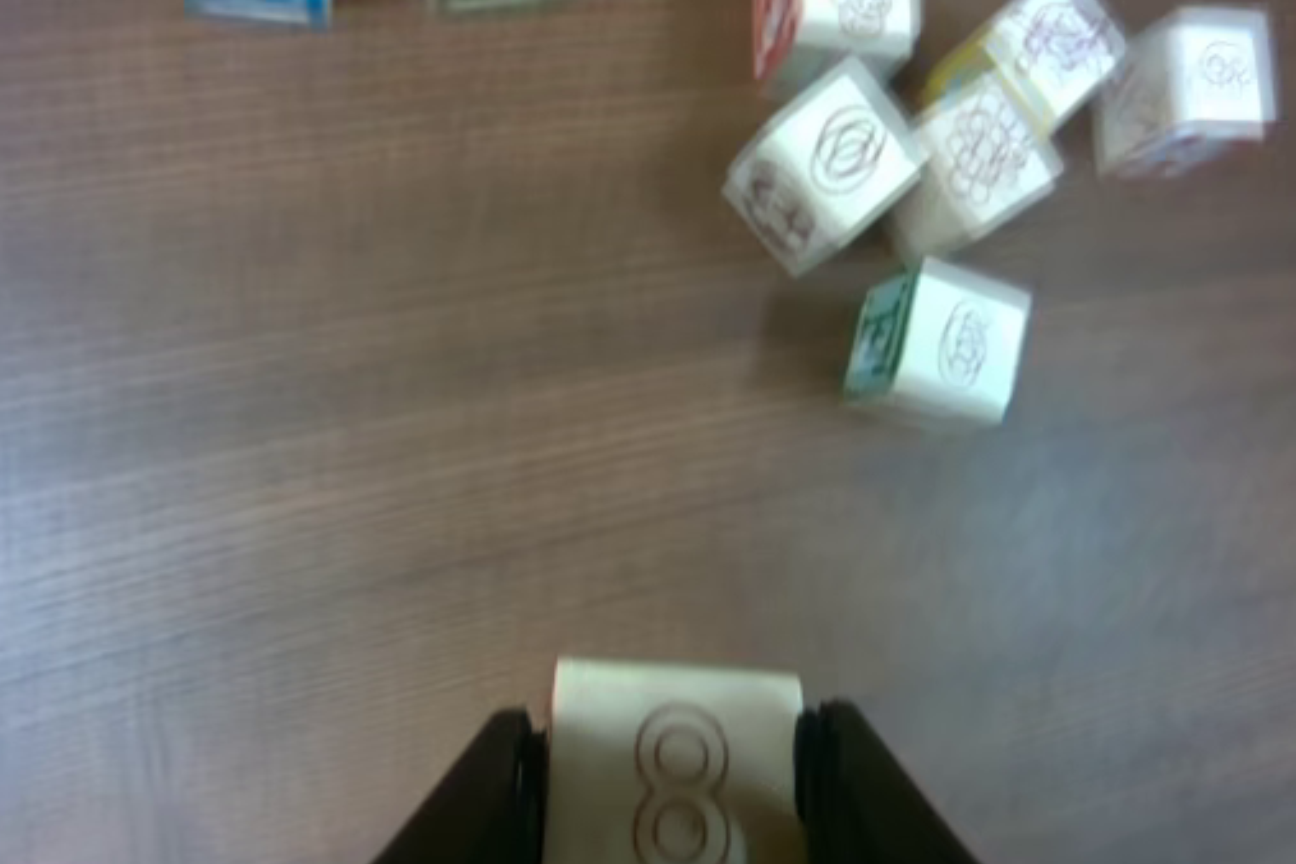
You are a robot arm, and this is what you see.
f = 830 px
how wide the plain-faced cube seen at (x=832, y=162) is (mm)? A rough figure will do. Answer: Roughly 43 mm
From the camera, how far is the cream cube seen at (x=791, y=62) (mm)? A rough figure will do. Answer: Roughly 198 mm
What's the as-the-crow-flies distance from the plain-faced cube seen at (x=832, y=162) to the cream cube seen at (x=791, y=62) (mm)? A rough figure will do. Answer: Roughly 31 mm
